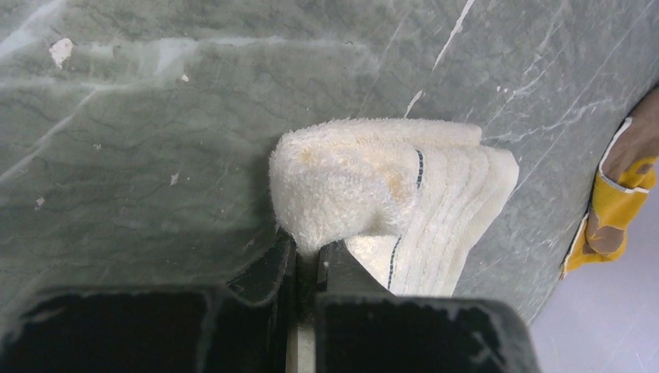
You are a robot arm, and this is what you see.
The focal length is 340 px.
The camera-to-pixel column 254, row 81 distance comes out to 12.5 cm.
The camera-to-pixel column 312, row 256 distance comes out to 10.6 cm.
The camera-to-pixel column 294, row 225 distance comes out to 12.0 cm.
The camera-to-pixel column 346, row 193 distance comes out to 12.1 cm.
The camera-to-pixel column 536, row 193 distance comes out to 34.7 cm.
